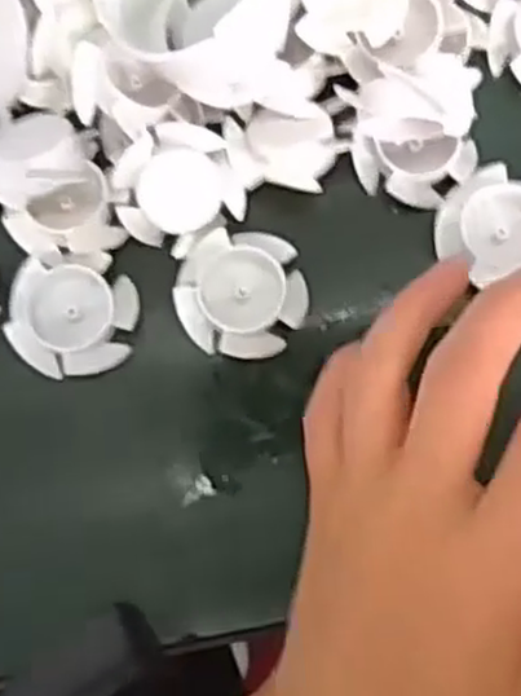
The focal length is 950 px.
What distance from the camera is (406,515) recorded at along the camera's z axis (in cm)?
25.3

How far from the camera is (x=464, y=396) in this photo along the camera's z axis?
25.7 cm

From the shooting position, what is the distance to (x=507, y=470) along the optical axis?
0.253 meters

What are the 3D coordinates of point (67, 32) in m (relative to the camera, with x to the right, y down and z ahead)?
(-0.062, -0.101, 0.298)

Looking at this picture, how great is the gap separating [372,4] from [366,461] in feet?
0.472

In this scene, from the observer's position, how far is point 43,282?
0.991 feet

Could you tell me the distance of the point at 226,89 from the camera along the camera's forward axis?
29.6 cm

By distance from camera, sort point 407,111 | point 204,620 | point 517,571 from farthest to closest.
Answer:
1. point 204,620
2. point 407,111
3. point 517,571

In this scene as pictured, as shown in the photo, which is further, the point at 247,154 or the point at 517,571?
the point at 247,154

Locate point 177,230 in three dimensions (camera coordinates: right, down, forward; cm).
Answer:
(-2.7, -3.9, 31.0)

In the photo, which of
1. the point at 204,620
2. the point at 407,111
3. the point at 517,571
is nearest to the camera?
the point at 517,571

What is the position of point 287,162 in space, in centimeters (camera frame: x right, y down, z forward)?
(0.9, -5.9, 30.0)

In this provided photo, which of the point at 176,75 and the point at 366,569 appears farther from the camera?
the point at 176,75

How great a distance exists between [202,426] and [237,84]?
12.2cm

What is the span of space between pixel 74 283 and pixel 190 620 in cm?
12.2

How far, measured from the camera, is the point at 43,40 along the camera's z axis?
0.297 metres

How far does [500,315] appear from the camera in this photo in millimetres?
267

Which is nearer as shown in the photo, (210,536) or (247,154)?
(247,154)

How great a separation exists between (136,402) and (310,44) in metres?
0.135

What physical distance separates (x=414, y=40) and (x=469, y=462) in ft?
0.468

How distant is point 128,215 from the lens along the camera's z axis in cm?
30.3

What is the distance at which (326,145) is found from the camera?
0.986 ft

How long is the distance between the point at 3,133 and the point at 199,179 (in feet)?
0.228
